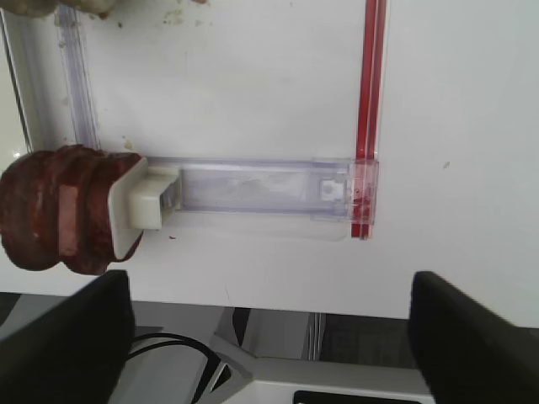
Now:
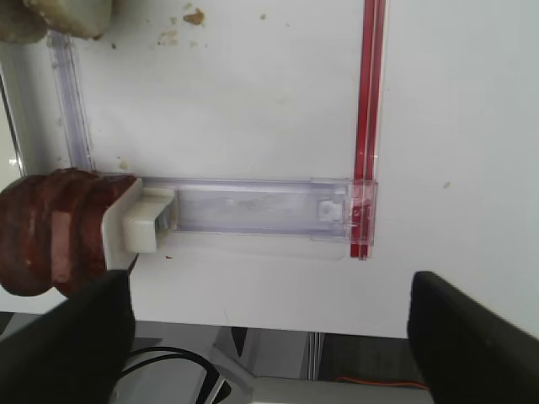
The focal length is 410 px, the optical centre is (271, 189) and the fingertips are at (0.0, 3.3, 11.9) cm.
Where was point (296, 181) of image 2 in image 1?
[298, 160]
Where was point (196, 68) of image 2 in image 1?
[201, 47]
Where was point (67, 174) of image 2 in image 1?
[74, 150]
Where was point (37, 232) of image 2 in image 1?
[44, 205]
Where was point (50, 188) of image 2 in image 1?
[57, 163]
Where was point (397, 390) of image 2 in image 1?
[396, 369]
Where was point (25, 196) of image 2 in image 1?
[33, 170]
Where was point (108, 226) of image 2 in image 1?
[114, 201]
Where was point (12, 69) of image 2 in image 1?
[20, 44]
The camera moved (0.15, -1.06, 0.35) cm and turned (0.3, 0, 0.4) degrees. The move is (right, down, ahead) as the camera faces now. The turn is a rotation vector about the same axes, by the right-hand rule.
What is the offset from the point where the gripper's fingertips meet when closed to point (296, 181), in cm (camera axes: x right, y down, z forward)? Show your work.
In image 1: (298, 160)
Lens distortion: small
Without the rotation = (298, 160) rotated by (-0.3, 0, -0.4) degrees = (298, 162)
Parallax in y = 162 − 181 = -19 px
Pixels from centre = 162 − 189 = -27 px
Depth = (focal length × move down − pixels from centre × move ahead) / parallax = (410 × (-1.06) − (-27) × 0.35) / (-19) = (-434.6 − (-9.45)) / (-19) = -425.15 / (-19) = 22.4 cm
Right of the camera = (x − centre x) × depth / focal length = (296 − 271) × 22.4 / 410 = 1.4 cm
Down from the camera = (y − centre y) × depth / focal length = (181 − 189) × 22.4 / 410 = -0.4 cm
Offset = (right, down, depth) − fingertips = (1.4, -0.4, 22.4) − (0.0, 3.3, 11.9) = (1.4, -3.7, 10.5) cm
If I closed now, would that point be between the fingertips? no
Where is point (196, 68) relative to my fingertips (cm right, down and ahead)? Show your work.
In image 1: (201, 47)
Lens distortion: small
Without the rotation = (201, 47) rotated by (-0.3, 0, -0.4) degrees = (200, 50)
Parallax in y = 50 − 68 = -18 px
Pixels from centre = 50 − 189 = -139 px
Depth = (focal length × move down − pixels from centre × move ahead) / parallax = (410 × (-1.06) − (-139) × 0.35) / (-18) = (-434.6 − (-48.65)) / (-18) = -385.95 / (-18) = 21.4 cm
Right of the camera = (x − centre x) × depth / focal length = (196 − 271) × 21.4 / 410 = -3.9 cm
Down from the camera = (y − centre y) × depth / focal length = (68 − 189) × 21.4 / 410 = -6.3 cm
Offset = (right, down, depth) − fingertips = (-3.9, -6.3, 21.4) − (0.0, 3.3, 11.9) = (-3.9, -9.6, 9.5) cm
If I closed now, would that point be between the fingertips? no
